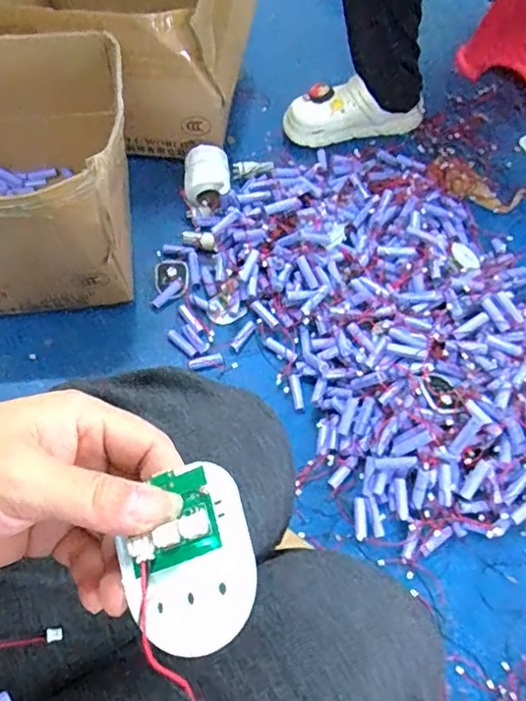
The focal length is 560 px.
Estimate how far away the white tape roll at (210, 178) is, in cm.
89.4
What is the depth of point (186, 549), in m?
0.179
